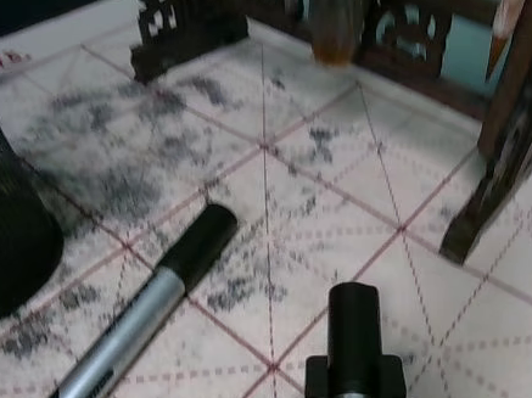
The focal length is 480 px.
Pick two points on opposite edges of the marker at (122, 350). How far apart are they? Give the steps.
Physical size ~ 1.6 cm
Opposite edges: (103, 334), (134, 359)
Size in pixels = sqrt((134 - 103)**2 + (359 - 334)**2) = 40 px
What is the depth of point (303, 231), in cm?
25.1
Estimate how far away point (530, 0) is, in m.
0.19
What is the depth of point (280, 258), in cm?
23.8
